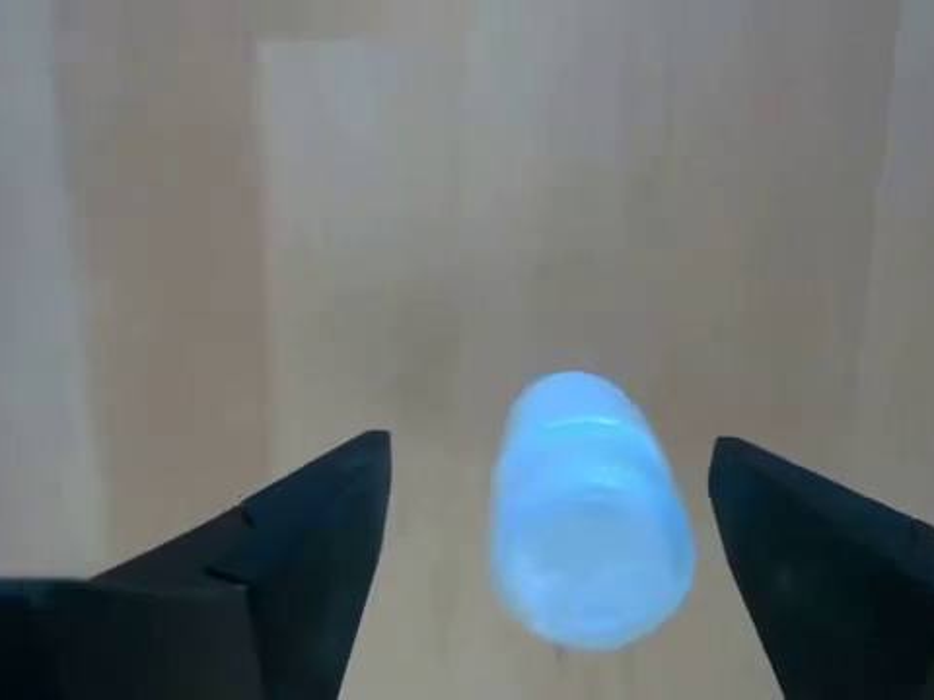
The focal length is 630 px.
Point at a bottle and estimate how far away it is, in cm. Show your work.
Position in the image: (588, 510)
Edges: (495, 511), (687, 511)
Span in the image = 687 - 495 = 192 px
True span ≈ 2.9 cm
Depth = focal length · true span / span in the image = 630 · 2.9 / 192 = 9.5 cm
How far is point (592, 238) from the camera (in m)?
0.14
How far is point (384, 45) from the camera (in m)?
0.14
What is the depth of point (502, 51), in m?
0.14
